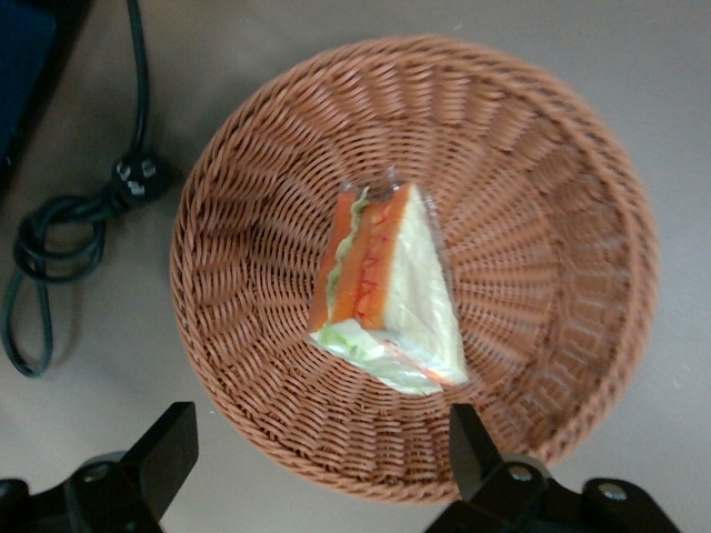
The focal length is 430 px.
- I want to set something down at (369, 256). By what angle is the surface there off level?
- 67 degrees.
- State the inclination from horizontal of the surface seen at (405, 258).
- 71 degrees.
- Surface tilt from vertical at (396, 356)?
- 45 degrees.
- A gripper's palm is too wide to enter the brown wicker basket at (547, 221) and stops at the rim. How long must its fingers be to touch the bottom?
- 4.7 cm.
